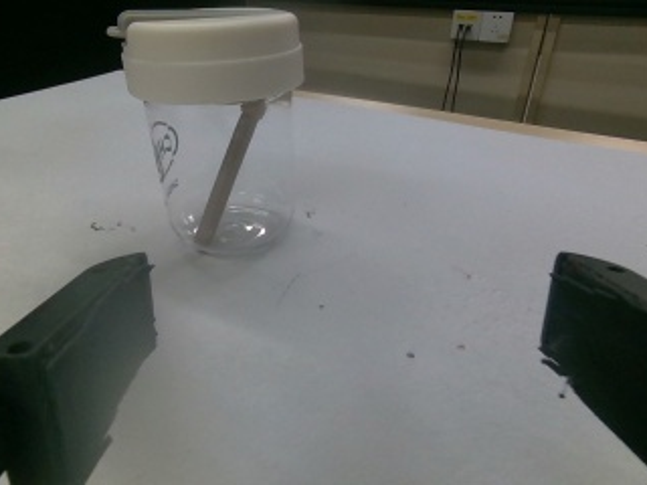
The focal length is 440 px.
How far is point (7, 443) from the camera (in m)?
0.05
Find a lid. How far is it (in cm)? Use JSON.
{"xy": [207, 55], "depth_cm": 16.8}
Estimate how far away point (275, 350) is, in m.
0.18
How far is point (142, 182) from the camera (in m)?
0.32
